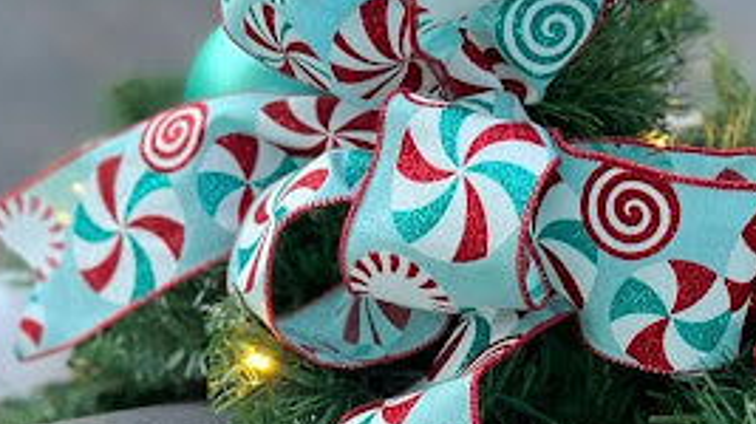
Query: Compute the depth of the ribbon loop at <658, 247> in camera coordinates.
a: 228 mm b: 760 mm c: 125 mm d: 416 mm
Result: b
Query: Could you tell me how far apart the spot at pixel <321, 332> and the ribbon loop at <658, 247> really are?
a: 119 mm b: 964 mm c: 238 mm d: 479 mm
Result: a
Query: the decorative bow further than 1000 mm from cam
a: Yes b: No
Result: b
